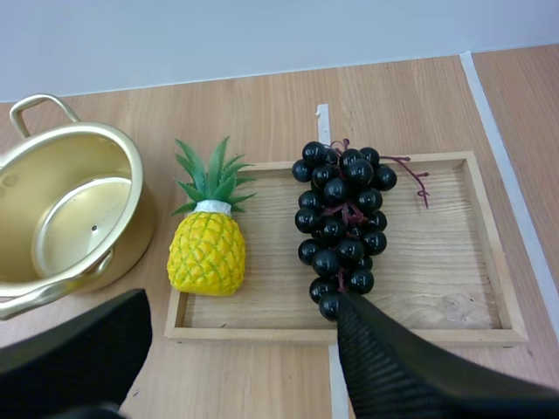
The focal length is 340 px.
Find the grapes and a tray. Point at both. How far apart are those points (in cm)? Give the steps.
Grapes: pixel (340, 219), depth ~ 26.8 cm
Tray: pixel (437, 253), depth ~ 27.7 cm
Difference in the image plane ~ 8.6 cm
Depth difference = 27.7 - 26.8 = 0.9 cm
Straight-line distance = sqrt(difference in the image plane**2 + depth difference**2) = sqrt(8.6**2 + 0.9**2) = 8.6 cm
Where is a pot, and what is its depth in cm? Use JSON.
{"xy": [138, 187], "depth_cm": 27.3}
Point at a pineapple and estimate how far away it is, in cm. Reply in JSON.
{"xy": [207, 253], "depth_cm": 24.3}
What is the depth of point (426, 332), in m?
0.238
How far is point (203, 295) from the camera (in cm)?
28.9
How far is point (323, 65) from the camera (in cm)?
39.9
